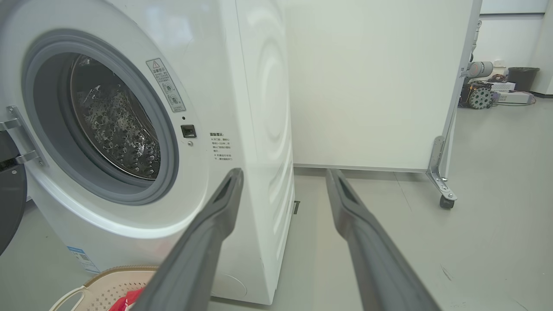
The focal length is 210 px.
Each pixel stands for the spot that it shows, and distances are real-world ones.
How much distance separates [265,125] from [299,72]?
20.69 inches

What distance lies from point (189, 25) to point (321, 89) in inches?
26.74

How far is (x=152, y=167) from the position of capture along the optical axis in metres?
0.52

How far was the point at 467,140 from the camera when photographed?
1.33 m

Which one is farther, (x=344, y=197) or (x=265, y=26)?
(x=265, y=26)

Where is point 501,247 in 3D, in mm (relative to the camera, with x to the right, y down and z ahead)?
(705, 239, 614)

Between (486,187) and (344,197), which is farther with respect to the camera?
(486,187)

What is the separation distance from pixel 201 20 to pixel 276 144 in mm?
316

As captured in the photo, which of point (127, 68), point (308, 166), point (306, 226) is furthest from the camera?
point (308, 166)

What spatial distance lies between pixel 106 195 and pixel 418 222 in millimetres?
950

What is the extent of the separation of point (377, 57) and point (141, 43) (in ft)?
2.50

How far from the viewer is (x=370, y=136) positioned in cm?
89.7

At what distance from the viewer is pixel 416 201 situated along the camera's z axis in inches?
33.30

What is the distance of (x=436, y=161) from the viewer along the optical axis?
34.84 inches

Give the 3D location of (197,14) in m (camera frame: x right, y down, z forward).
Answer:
(-0.092, -0.187, 0.250)

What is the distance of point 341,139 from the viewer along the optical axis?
0.93 meters

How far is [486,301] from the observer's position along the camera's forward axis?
1.606 ft

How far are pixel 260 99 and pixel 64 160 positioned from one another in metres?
0.46

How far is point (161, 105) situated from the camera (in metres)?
0.33

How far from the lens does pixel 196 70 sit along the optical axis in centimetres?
27.8

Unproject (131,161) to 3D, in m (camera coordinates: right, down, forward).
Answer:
(-0.363, -0.024, 0.533)

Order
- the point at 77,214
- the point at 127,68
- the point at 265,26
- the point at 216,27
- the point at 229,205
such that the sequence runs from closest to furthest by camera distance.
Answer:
the point at 229,205, the point at 216,27, the point at 127,68, the point at 265,26, the point at 77,214
